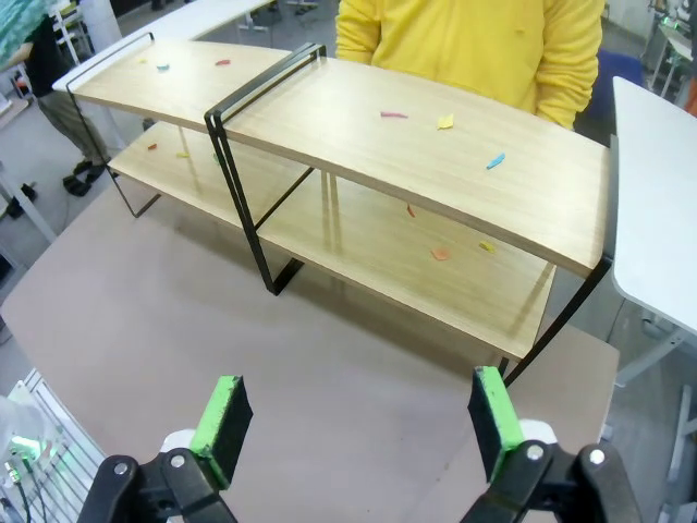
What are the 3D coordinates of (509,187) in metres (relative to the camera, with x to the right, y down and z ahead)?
(0.142, -0.072, 0.326)

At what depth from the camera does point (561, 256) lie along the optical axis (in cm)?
28.5

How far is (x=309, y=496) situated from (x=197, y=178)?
1.742 ft

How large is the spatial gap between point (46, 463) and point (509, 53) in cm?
118.7

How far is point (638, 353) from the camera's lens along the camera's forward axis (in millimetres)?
1183

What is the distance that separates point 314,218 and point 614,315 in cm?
133.7

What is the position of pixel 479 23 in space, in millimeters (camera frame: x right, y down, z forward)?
(202, -380, 503)

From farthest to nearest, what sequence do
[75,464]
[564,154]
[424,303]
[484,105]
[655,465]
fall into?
[655,465] → [75,464] → [424,303] → [484,105] → [564,154]

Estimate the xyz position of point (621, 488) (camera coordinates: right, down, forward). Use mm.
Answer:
(64, 52, 66)

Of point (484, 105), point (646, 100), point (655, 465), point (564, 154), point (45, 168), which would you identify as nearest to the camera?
point (564, 154)

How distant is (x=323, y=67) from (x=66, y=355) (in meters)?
0.682

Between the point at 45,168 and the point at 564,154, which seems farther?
the point at 45,168

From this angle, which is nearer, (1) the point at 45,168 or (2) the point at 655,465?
(2) the point at 655,465

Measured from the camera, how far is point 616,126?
94.3 cm

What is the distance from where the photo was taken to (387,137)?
36.9 cm

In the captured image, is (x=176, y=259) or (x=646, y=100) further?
(x=646, y=100)

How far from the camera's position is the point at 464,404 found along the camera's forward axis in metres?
0.547

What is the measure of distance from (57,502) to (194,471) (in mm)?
865

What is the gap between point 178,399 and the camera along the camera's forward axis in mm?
566

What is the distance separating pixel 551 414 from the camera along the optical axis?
52.3 cm

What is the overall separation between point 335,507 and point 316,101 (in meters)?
0.517

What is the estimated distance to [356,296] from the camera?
2.177 feet

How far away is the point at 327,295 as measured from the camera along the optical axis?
2.192 ft
